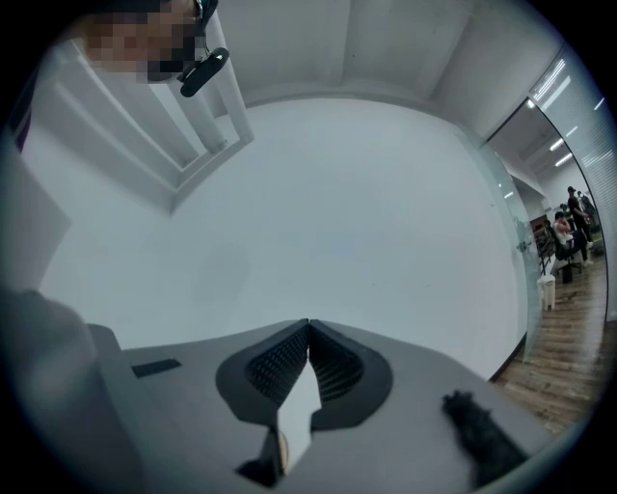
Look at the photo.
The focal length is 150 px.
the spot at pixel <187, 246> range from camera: 61.1 centimeters.
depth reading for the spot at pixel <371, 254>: 59.9 centimeters.
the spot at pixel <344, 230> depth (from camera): 62.5 centimeters.
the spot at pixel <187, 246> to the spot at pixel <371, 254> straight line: 88.4 centimeters.
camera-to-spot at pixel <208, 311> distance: 54.5 centimeters.
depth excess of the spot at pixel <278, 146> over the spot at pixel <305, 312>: 20.1 centimeters.
